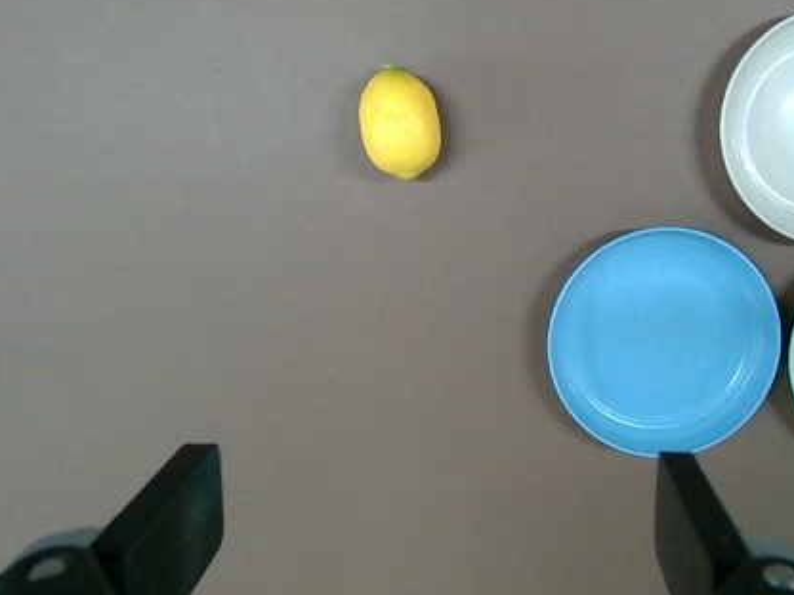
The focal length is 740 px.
Depth aside, aligning with the lemon needs a move of 6 cm left and 10 cm up.
To be level with the lemon, the gripper must still advance 40 cm.
